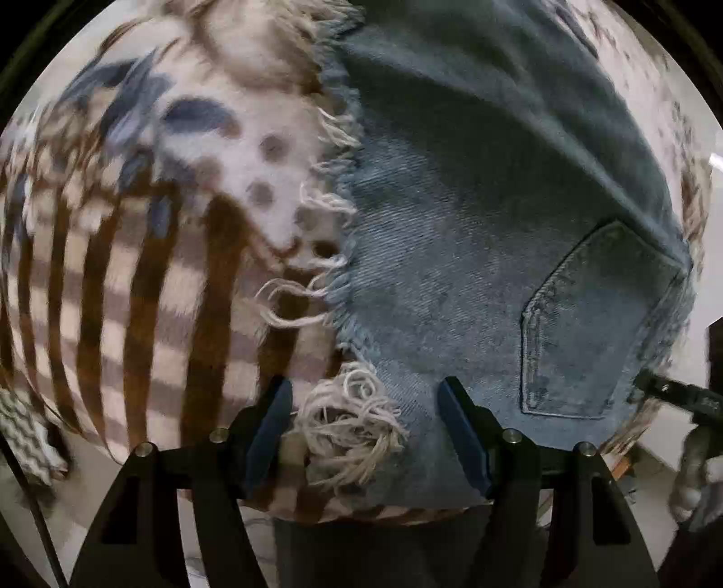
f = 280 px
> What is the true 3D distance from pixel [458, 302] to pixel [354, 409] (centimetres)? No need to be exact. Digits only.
6
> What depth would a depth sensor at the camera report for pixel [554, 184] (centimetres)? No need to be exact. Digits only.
11
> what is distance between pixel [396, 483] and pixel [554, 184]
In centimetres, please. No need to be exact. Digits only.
17
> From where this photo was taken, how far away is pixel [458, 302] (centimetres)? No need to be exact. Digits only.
11
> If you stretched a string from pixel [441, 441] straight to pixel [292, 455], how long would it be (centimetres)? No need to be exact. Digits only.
7
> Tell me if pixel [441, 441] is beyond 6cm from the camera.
yes
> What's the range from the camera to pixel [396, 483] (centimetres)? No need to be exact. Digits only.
11
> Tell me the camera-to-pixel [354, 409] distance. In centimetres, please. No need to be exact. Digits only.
10
